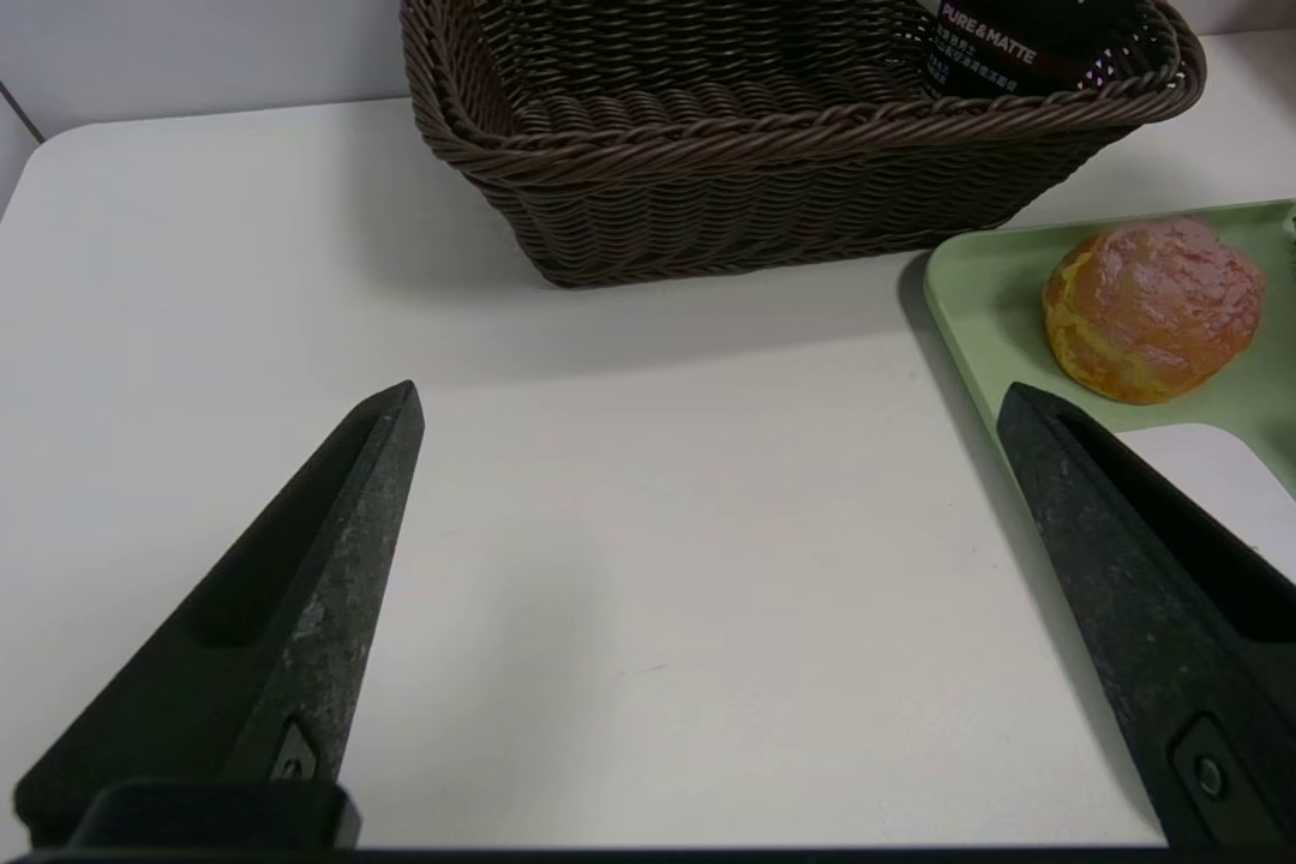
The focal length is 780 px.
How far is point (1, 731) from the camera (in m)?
0.24
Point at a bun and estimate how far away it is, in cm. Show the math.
Pixel: (1152, 305)
Endpoints: (1093, 235), (1207, 379)
Size in pixels = √((1207 - 1093)² + (379 - 235)²) = 184 px
True size ≈ 7.0 cm
Depth = focal length · true size / size in pixels = 780 · 7.0 / 184 = 29.7 cm
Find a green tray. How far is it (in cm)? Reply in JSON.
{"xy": [966, 313], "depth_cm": 34.0}
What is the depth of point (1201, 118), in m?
0.43
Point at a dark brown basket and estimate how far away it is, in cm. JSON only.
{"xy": [768, 157], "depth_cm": 25.8}
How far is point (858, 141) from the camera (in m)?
0.26
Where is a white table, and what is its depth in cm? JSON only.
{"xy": [624, 576], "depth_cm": 27.5}
